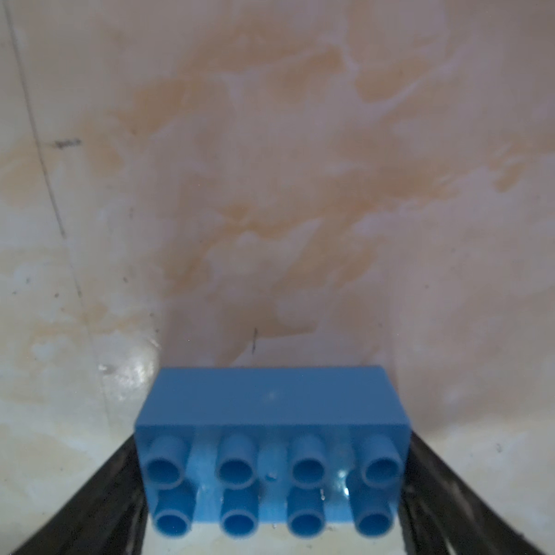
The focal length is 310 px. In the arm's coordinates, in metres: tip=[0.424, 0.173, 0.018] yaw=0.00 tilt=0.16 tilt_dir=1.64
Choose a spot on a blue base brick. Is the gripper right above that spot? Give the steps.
Blue base brick: pixel (303, 434)
Spot straight below the gripper: (272, 444)
Offset right in the image ≈ 0.007 m
Offset up in the image ≈ 0.020 m
Image right, in the arm's axes = (cos(yaw), sin(yaw)) = (cos(0.00), sin(0.00)) = (1.000, 0.000)
Image up, in the arm's axes = (-sin(yaw), cos(yaw)) = (0.000, 1.000)
Move = offset right × image right + offset up × image up = 0.007 × (1.000, 0.000) + 0.020 × (0.000, 1.000) = (0.007, 0.020) m
Goal = tip + move = (0.424, 0.173) + (0.007, 0.020) = (0.431, 0.193) m
Distance to move = √(0.007² + 0.020²) = 0.021 m
Lined up (within 0.02 m)? 0.021 ≥ 0.02, so no
